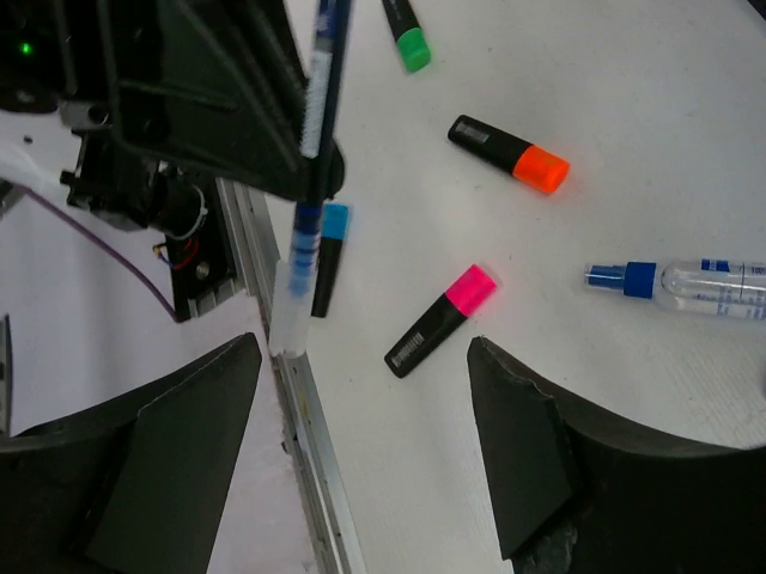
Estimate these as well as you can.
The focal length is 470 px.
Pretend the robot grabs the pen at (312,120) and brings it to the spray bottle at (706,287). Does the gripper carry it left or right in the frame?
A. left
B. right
B.
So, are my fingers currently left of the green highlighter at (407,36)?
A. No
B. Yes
B.
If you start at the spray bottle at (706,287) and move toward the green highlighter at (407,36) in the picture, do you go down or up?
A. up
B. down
A.
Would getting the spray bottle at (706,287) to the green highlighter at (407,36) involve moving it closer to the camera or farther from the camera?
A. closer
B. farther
B.
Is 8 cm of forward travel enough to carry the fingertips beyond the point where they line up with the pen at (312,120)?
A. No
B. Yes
B.
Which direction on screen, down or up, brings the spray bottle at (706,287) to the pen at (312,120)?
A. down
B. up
B.
